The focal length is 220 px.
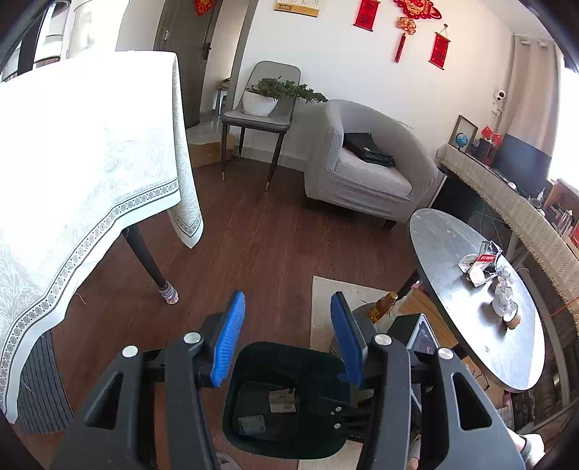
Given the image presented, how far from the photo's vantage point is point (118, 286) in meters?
0.642

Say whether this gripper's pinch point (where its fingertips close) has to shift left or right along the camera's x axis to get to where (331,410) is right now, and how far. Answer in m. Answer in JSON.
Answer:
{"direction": "right", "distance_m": 0.050}

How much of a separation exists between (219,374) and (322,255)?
0.991m

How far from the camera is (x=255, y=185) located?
1.408m

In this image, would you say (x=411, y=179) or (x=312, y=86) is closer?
(x=411, y=179)

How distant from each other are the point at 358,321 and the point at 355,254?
3.494ft

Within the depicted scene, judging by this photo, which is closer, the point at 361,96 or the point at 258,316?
the point at 258,316

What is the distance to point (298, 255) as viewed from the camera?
3.302 ft

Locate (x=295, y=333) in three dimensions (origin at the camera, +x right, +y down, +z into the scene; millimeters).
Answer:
(27, 318, 710)

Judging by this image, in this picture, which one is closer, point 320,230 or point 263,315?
point 263,315

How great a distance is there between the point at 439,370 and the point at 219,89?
3.449m

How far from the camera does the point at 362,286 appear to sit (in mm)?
942

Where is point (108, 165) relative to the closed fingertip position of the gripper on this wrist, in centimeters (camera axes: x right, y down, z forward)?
(-24.8, -13.8, 9.0)

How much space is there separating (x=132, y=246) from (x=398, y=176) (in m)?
1.326

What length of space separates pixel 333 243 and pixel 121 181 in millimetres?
1007

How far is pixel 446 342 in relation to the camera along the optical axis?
1.072 feet

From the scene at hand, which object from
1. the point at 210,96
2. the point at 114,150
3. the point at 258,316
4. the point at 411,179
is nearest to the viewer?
the point at 114,150

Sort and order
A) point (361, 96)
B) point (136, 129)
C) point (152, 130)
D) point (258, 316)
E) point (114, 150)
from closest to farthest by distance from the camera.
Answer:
1. point (114, 150)
2. point (136, 129)
3. point (152, 130)
4. point (258, 316)
5. point (361, 96)

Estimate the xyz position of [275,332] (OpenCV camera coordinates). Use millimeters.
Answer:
(-40, 309, 696)

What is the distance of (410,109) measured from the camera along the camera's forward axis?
129.7cm

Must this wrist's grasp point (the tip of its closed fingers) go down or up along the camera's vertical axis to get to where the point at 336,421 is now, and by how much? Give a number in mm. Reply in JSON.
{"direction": "down", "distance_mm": 159}

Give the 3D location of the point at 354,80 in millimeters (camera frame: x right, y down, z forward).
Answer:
(482, -1146, 1245)

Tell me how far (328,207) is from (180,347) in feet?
4.540

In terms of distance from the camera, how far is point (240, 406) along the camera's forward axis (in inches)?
18.81

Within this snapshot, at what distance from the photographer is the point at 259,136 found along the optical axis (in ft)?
5.278

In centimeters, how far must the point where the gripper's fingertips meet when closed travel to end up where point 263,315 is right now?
65.3

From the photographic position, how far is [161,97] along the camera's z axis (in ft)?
0.837
